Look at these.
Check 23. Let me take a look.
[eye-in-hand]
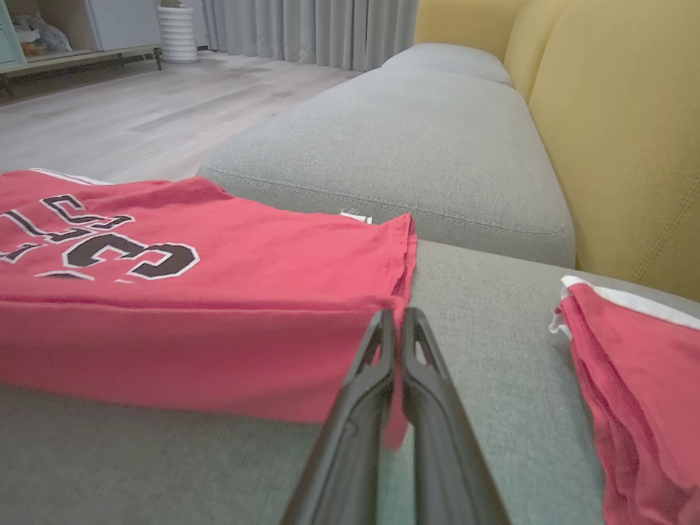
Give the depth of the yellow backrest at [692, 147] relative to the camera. about 33.0 centimetres
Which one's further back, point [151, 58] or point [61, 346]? point [151, 58]
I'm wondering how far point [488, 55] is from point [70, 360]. about 226.0 centimetres
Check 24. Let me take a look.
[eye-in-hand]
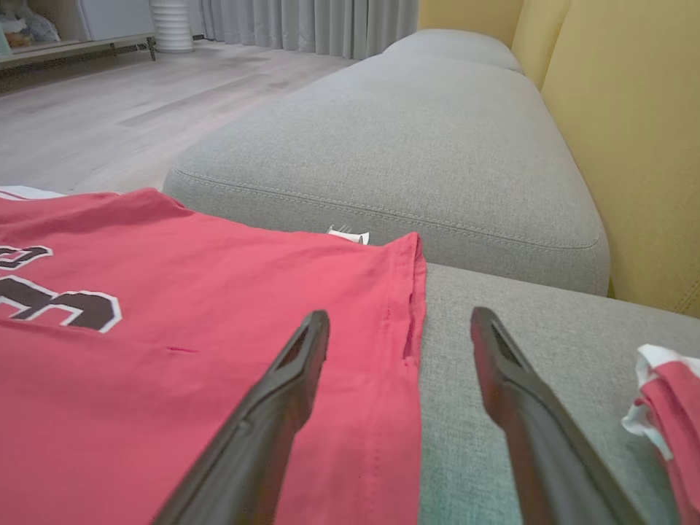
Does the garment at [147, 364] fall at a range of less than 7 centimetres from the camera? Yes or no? no
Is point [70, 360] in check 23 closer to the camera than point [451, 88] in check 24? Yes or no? yes
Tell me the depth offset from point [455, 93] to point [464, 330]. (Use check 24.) about -51.6 centimetres
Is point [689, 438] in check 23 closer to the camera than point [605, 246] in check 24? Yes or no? yes
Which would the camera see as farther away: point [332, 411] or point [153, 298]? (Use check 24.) point [153, 298]
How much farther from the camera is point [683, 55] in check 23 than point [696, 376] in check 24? 24.3 centimetres
